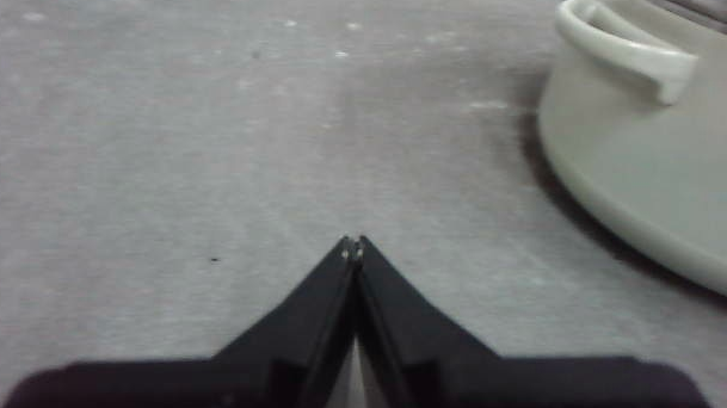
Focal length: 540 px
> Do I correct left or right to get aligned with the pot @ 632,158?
Right, no doubt.
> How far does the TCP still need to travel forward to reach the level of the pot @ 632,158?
0.134 meters ahead.
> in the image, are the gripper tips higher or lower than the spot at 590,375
The gripper tips are higher in the image.
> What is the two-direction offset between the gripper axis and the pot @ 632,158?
It's 0.137 meters right and 0.028 meters down in the gripper's frame.
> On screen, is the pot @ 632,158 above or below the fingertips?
In the frame, the pot @ 632,158 is above the fingertips.
